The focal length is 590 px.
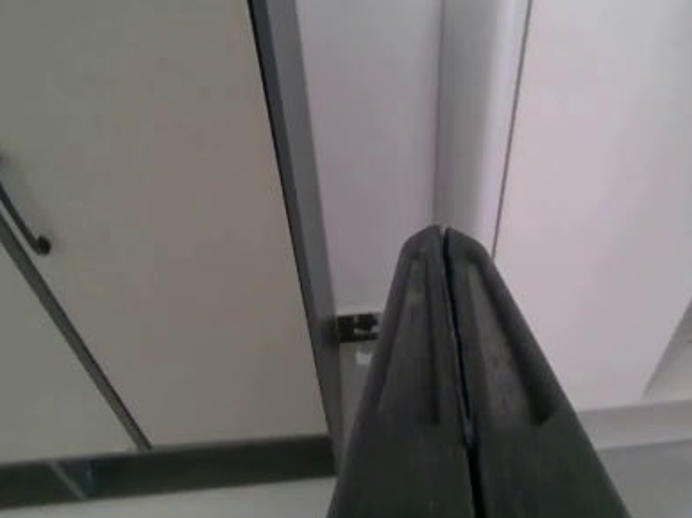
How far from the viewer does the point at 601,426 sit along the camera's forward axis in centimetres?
90.1

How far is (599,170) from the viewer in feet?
1.673

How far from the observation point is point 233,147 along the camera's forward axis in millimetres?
491

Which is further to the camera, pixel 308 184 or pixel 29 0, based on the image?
pixel 308 184

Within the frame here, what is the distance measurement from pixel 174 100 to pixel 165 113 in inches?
0.54

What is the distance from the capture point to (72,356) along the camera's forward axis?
0.668 meters

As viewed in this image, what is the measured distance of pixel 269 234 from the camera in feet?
1.834

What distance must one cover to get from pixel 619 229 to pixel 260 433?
53.0 cm

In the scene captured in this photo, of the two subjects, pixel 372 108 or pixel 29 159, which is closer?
pixel 29 159

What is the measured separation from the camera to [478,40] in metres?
0.502

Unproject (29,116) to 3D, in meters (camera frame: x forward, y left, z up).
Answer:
(0.467, 0.240, 0.108)

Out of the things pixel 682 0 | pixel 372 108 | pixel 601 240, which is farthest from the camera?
pixel 372 108

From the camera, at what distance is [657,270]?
607mm

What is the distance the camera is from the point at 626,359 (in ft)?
2.374

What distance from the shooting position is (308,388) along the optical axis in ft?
2.411

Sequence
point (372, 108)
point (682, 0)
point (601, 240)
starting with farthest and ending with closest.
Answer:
point (372, 108) > point (601, 240) > point (682, 0)

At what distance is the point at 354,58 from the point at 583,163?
340mm

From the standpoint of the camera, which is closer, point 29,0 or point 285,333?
point 29,0

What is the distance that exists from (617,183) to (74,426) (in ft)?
2.305

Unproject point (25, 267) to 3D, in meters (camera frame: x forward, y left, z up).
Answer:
(0.570, 0.298, -0.008)

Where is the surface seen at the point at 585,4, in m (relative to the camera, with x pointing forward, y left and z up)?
(0.408, -0.173, 0.184)

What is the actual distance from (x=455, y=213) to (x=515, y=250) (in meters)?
0.115

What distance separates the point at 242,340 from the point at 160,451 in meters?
0.271
